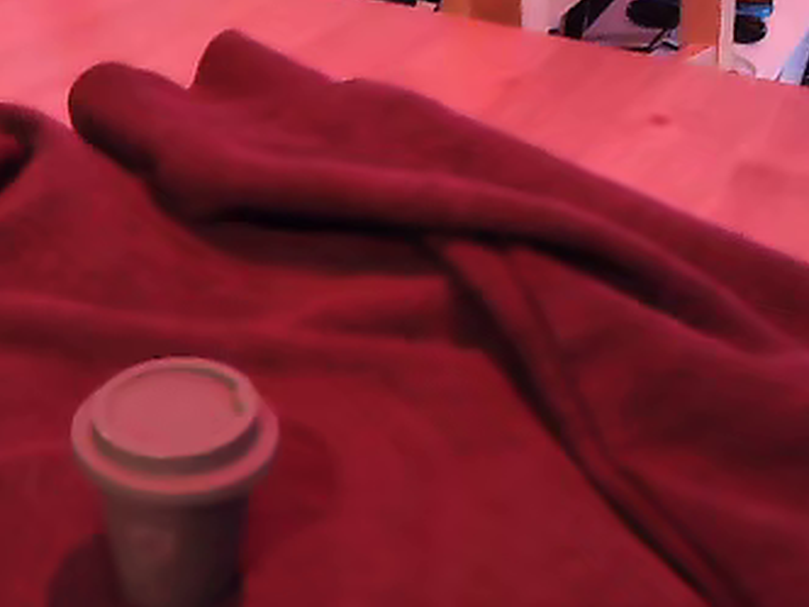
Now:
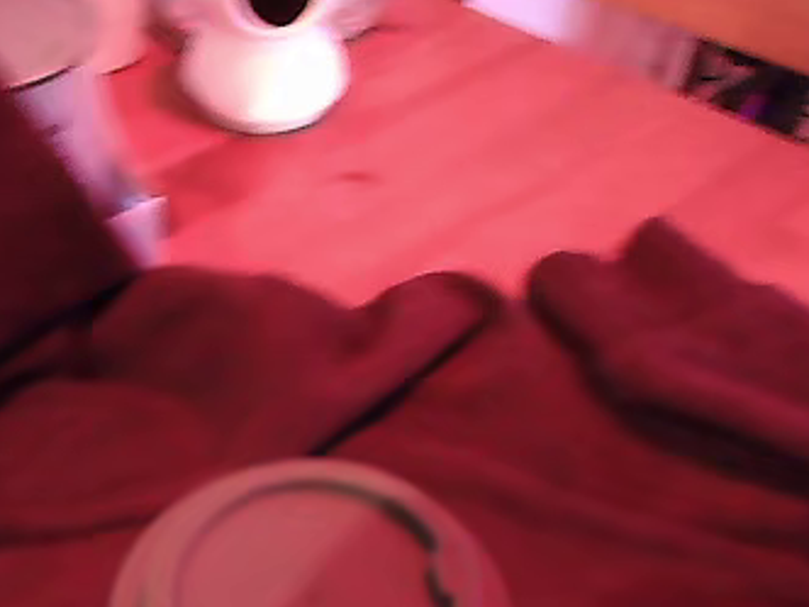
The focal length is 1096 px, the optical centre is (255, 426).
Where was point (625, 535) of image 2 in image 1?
[206, 350]
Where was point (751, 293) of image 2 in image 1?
[347, 85]
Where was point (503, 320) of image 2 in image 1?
[41, 146]
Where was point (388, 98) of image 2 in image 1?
out of view
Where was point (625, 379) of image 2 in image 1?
[193, 177]
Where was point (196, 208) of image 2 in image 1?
out of view
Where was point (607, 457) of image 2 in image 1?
[185, 274]
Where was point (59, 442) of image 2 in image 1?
out of view
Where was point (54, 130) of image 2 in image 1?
out of view
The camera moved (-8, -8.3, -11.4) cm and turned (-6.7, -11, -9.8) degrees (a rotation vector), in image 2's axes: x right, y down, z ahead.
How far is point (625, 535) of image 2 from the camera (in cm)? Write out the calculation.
In image 1: (206, 350)
Lens distortion: small
Corrected for the turn = (206, 350) rotated by (6.7, 11, 9.8) degrees = (443, 229)
Shift in y = 229 - 535 = -306 px
Pixels from centre = 229 - 426 = -197 px
Depth = (focal length × move down - pixels from centre × move ahead) / shift = (1096 × (-8.3) - (-197) × (-11.4)) / (-306) = (-9096.8 - 2245.8) / (-306) = -11342.6 / (-306) = 37.1 cm
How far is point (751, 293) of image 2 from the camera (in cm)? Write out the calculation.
In image 1: (347, 85)
Lens distortion: small
Corrected for the turn = (347, 85) rotated by (6.7, 11, 9.8) degrees = (648, -37)
Shift in y = -37 - 293 = -330 px
Pixels from centre = -37 - 426 = -463 px
Depth = (focal length × move down - pixels from centre × move ahead) / shift = (1096 × (-8.3) - (-463) × (-11.4)) / (-330) = (-9096.8 - 5278.2) / (-330) = -14375 / (-330) = 43.6 cm
